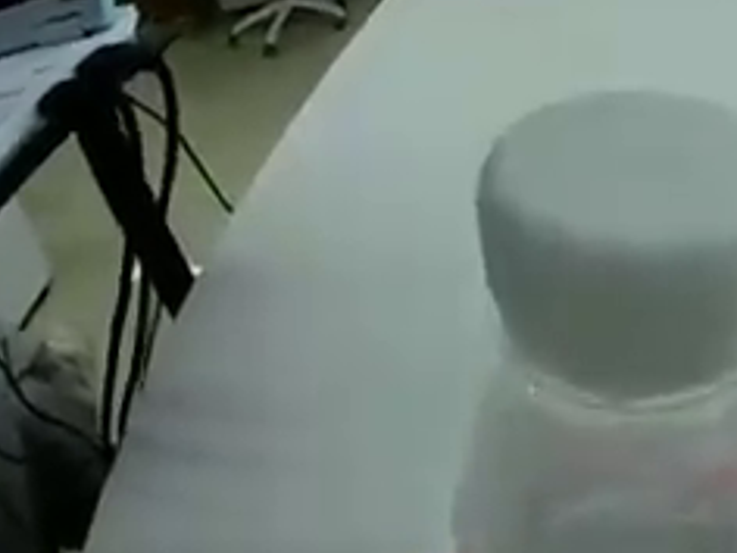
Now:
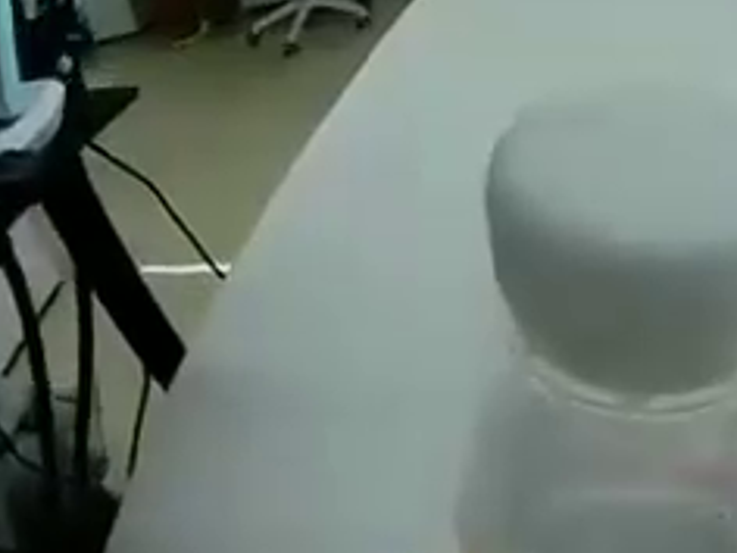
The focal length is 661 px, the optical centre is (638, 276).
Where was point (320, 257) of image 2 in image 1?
[331, 180]
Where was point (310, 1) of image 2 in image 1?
[289, 2]
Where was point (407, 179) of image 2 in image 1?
[403, 121]
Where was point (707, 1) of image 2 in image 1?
out of view
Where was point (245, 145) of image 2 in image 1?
[228, 142]
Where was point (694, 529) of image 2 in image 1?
moved
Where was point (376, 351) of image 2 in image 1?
[382, 242]
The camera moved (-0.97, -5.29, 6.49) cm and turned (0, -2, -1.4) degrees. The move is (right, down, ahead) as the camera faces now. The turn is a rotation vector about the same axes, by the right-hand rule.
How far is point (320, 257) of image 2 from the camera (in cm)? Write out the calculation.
In image 1: (331, 180)
Lens distortion: too large to triangulate
Depth by eye: about 31.2 cm
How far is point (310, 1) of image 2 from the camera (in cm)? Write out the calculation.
In image 1: (289, 2)
Lens distortion: too large to triangulate
Depth by eye: about 260.6 cm
